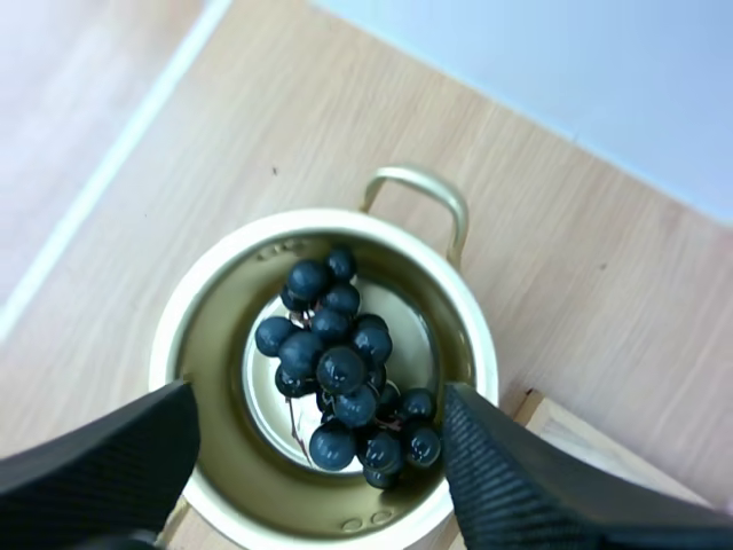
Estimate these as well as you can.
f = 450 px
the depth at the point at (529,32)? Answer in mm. about 283 millimetres
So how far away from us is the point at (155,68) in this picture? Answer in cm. about 31.9 centimetres
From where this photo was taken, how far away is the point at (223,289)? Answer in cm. about 22.6 centimetres
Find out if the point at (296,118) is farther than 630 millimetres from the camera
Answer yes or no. no
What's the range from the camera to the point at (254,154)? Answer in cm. about 30.5 centimetres
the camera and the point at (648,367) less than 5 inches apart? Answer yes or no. no
